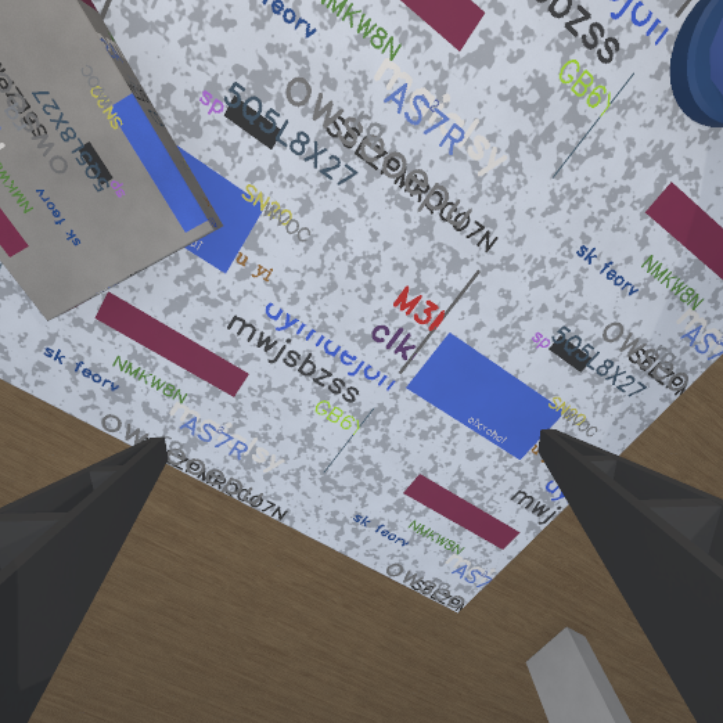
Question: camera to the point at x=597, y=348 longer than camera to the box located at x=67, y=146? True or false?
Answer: true

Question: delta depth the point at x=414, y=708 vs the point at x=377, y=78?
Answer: 50.5in

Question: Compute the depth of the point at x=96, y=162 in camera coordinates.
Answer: 11.9in

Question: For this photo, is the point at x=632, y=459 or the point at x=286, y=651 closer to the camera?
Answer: the point at x=632, y=459

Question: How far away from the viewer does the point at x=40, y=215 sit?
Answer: 12.3in

